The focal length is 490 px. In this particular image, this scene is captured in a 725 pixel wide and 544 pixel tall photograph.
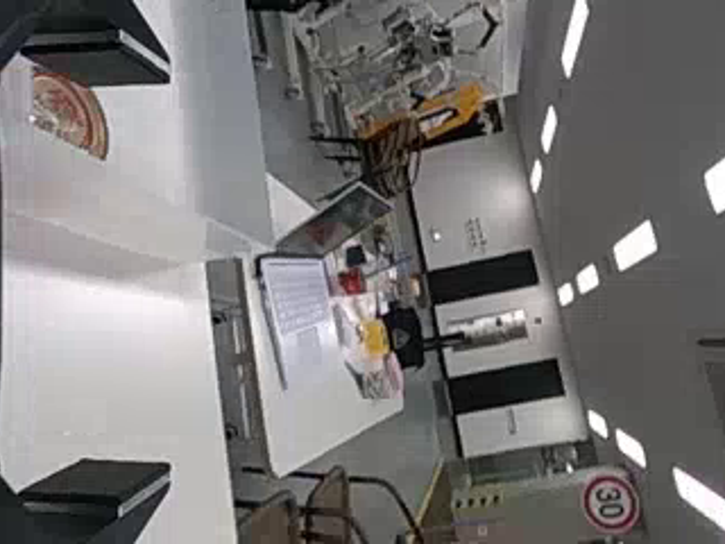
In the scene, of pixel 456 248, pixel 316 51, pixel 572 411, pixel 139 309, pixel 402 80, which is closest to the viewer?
pixel 139 309

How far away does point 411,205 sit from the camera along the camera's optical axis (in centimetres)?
829.7

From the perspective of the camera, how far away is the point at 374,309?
1681 millimetres

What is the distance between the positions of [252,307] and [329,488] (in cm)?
104.5

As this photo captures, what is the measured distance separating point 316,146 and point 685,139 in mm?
2832

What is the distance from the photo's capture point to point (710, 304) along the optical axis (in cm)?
330.3

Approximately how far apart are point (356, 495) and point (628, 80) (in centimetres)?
399.0

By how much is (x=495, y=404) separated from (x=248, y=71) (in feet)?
24.933

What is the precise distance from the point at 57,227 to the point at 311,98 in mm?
4183

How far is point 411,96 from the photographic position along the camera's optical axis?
5145mm

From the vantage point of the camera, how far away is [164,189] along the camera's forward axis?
1.587 ft

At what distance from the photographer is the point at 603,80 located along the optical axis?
4443 mm

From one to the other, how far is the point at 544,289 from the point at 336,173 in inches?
174.08

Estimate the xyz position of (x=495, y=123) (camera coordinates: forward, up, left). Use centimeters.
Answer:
(700.7, 217.0, -193.8)

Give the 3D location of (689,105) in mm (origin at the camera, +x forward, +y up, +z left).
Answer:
(3133, 1144, -2239)

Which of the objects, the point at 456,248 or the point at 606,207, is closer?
the point at 606,207

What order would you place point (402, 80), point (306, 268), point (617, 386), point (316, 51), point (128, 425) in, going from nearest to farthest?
1. point (128, 425)
2. point (306, 268)
3. point (316, 51)
4. point (402, 80)
5. point (617, 386)

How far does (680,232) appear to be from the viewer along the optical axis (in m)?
3.543

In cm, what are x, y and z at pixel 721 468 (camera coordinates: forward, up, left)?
(350.4, -151.5, -276.2)

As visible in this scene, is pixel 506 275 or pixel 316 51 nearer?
pixel 316 51

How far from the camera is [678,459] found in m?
4.230

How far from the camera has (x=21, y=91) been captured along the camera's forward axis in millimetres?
232

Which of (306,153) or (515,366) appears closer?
(306,153)
